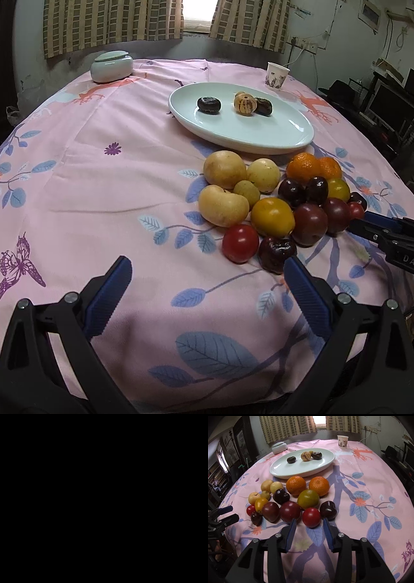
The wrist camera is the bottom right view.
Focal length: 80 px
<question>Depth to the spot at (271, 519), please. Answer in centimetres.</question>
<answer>about 13.7 centimetres</answer>
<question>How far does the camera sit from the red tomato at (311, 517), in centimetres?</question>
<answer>about 12.0 centimetres</answer>
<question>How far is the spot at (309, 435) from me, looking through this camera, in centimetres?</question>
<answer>about 92.2 centimetres</answer>
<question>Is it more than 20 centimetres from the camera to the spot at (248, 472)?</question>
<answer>yes</answer>
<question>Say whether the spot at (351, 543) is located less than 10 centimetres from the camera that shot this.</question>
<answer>yes</answer>
